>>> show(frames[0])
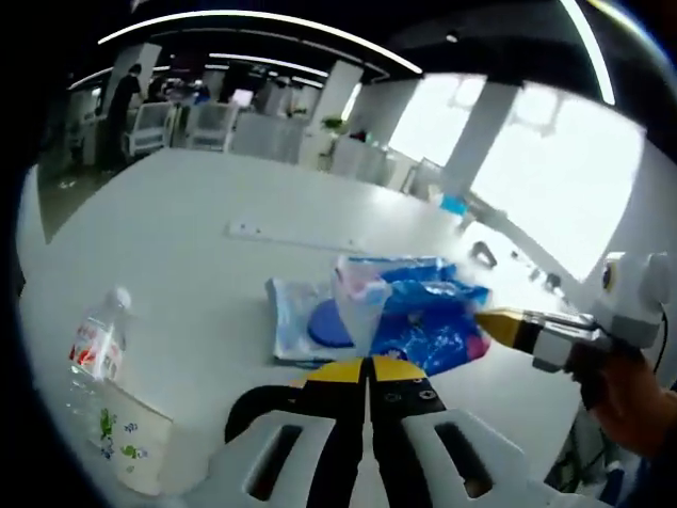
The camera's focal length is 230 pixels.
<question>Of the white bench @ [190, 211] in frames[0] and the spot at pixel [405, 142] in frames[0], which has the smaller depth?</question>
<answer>white bench @ [190, 211] in frames[0]</answer>
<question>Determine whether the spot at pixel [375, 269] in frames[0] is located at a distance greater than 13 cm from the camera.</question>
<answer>Yep.</answer>
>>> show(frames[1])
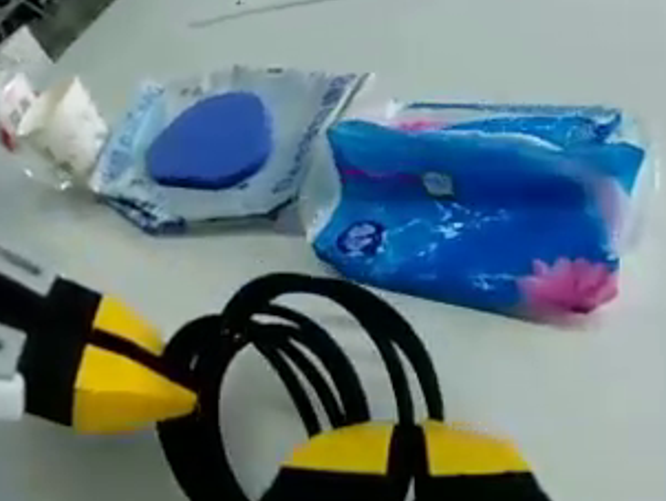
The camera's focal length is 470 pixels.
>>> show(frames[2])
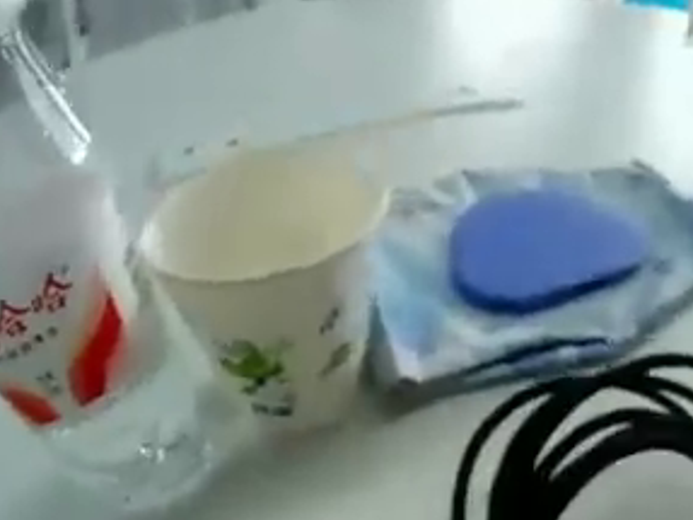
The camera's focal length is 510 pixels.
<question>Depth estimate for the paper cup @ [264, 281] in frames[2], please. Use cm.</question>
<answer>12.8</answer>
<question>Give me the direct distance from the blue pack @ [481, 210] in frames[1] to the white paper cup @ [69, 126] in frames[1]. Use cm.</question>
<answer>29.8</answer>
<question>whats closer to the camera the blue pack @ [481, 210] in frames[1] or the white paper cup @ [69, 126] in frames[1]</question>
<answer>blue pack</answer>
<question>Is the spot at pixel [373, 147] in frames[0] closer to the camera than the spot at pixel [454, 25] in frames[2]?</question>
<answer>Nope.</answer>
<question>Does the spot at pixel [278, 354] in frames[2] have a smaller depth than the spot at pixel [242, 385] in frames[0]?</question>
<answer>Yep.</answer>
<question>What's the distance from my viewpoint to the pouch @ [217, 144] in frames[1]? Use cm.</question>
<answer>28.6</answer>
